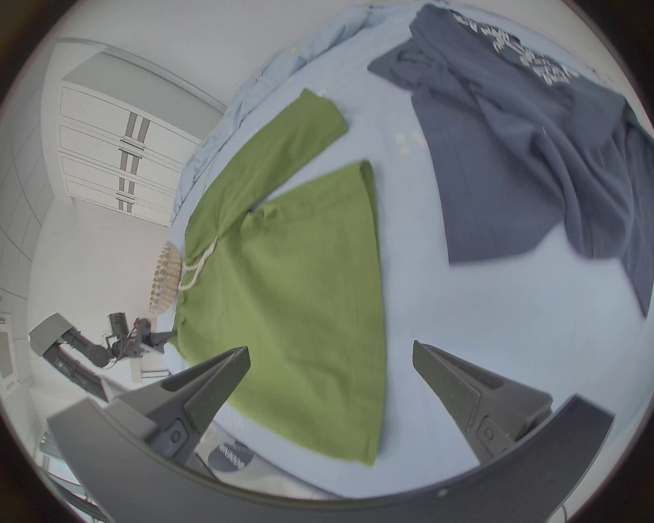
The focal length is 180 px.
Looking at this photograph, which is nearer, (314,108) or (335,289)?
(335,289)

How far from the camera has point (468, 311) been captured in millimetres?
88

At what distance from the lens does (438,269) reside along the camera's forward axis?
4.14 inches

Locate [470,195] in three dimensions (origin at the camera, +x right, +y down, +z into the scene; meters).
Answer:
(0.099, -0.045, 0.095)

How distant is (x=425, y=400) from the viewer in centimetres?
8.8

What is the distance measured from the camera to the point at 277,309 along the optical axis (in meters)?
0.171

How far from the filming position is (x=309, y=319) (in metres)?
0.152

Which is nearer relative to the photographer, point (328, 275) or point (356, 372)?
point (356, 372)

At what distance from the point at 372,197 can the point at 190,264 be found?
43.2 cm

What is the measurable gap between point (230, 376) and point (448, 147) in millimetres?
207

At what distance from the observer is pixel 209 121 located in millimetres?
1056

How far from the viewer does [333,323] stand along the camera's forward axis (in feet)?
0.459

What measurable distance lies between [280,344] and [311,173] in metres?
0.193

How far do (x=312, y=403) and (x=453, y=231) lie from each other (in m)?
0.174

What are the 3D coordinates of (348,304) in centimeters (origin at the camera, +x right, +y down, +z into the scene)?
(1.8, 3.3, 13.6)

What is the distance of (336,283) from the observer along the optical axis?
0.478 ft

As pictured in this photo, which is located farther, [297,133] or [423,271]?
[297,133]

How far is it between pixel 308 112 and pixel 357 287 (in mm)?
233

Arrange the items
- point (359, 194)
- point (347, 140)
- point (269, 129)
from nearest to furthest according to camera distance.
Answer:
1. point (359, 194)
2. point (347, 140)
3. point (269, 129)

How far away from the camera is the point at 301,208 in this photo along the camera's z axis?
18.2 centimetres

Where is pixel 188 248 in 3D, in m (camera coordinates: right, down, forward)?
(-0.346, -0.035, 0.376)

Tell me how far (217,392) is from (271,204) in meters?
0.196

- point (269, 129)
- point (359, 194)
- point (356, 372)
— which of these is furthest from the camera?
point (269, 129)
